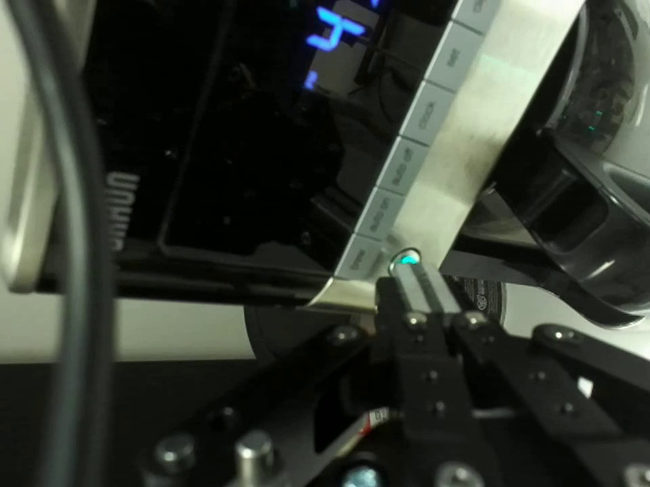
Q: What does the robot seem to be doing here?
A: Pressing a coffee maker's button
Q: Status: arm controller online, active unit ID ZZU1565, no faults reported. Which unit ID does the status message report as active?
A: The active unit ID is ZZU1565.
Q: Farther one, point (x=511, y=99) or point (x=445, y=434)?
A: Point (x=511, y=99)
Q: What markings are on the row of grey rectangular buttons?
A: They have small printed words, including "clock", "auto off" and "auto on".
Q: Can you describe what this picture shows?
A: A dark gripper reaches toward a lit round button on a coffee maker with a glossy black front, a blue digital display and a row of grey labelled buttons, with a glass carafe to the right and a black cable on the left.
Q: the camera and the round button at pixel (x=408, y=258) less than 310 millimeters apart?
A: Yes
